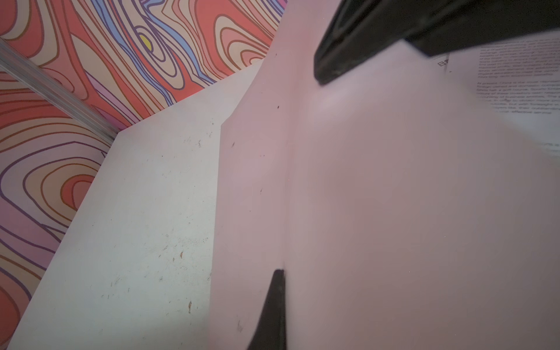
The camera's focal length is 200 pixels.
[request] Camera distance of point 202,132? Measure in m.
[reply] ~0.404 m
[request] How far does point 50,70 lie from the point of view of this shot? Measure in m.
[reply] ~0.476 m
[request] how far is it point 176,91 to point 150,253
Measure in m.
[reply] ~0.432 m
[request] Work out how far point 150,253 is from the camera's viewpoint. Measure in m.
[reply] ~0.281 m
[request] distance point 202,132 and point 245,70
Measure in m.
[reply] ~0.191 m
